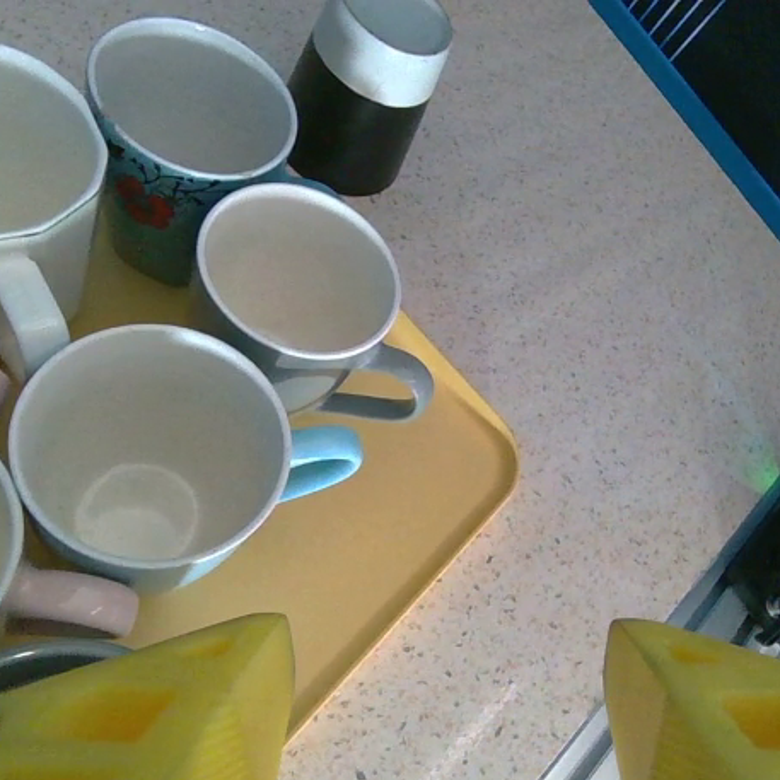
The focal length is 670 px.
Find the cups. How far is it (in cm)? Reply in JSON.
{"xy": [149, 461], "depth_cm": 28.9}
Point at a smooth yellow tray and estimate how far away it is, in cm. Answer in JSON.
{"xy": [422, 495], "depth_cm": 35.5}
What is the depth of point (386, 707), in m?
0.307
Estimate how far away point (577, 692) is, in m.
0.352
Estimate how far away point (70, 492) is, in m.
0.266
